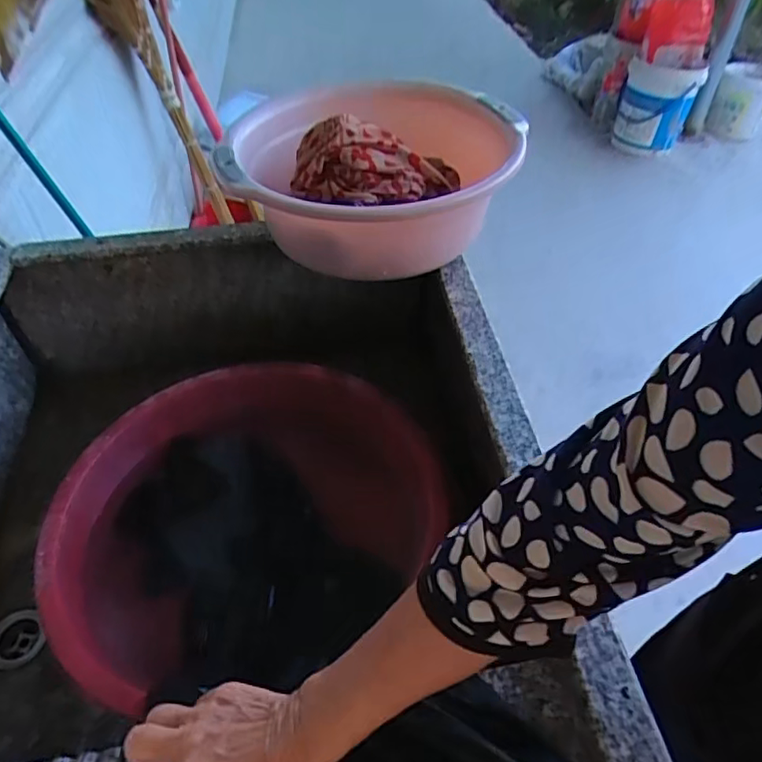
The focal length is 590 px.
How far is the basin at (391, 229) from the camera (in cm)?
67.8
